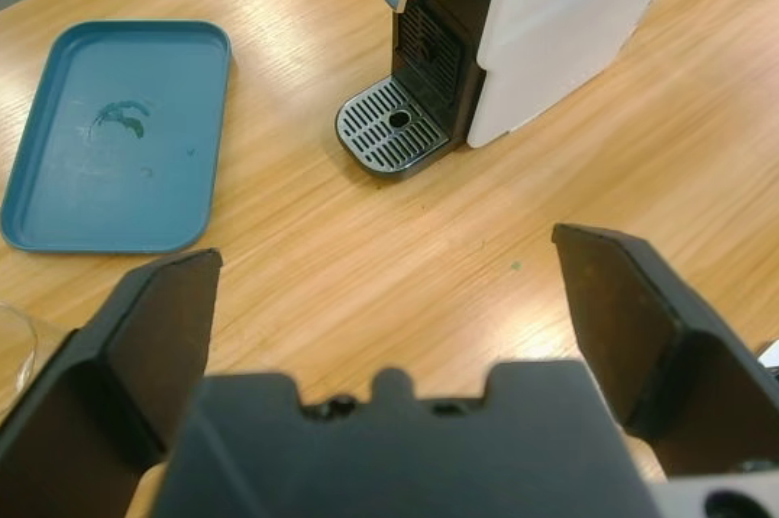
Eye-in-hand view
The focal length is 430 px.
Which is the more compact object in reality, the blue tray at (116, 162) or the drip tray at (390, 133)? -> drip tray
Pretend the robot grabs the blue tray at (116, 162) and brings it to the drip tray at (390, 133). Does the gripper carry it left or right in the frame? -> right
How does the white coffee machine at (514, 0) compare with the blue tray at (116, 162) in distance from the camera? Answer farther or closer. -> closer
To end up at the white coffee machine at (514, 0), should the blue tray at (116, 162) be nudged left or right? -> right
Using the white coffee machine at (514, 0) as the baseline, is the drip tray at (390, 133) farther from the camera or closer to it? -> farther
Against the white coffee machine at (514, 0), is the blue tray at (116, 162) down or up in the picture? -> down
